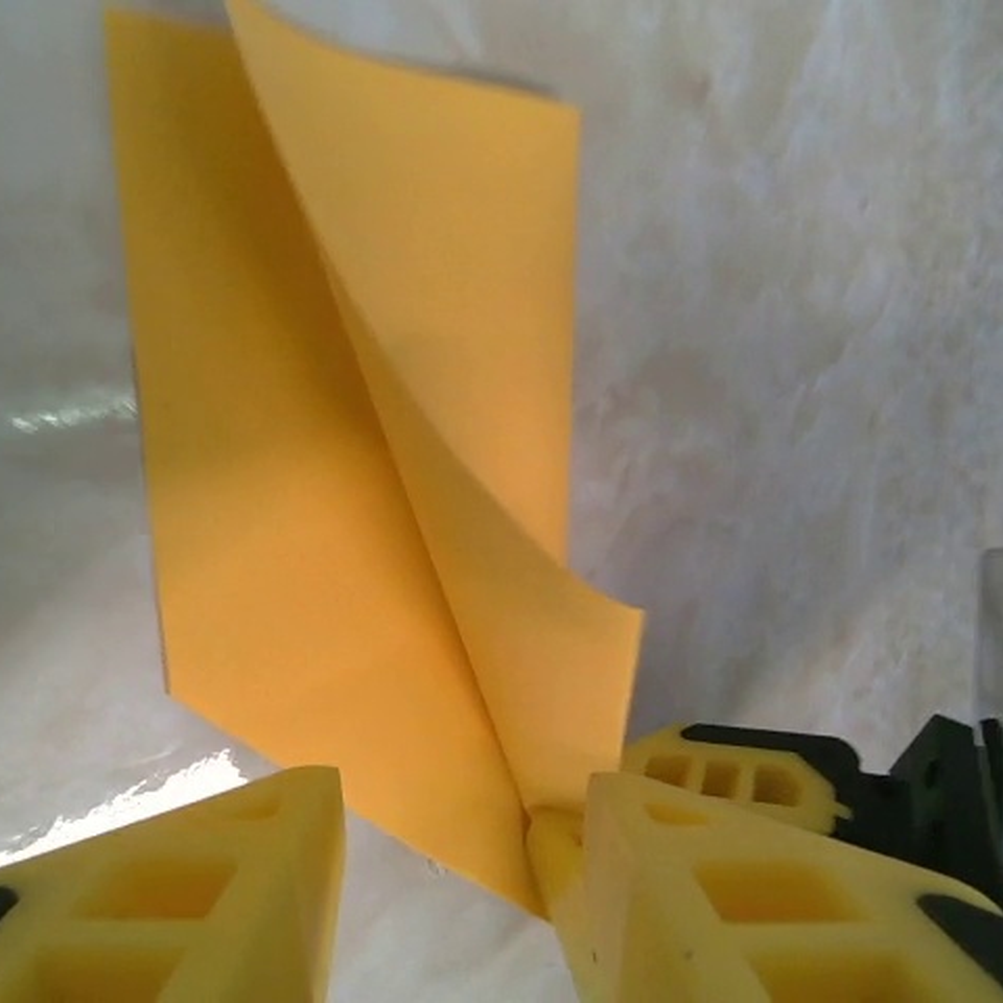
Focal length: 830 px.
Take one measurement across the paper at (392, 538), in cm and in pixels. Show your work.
Physical span ≈ 14.7 cm
Opposite edges: (344, 52), (424, 851)
Span in the image = √((424 - 344)² + (851 - 52)²) = 803 px
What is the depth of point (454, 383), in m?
0.157
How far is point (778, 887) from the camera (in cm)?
7.1
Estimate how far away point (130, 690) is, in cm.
12.0
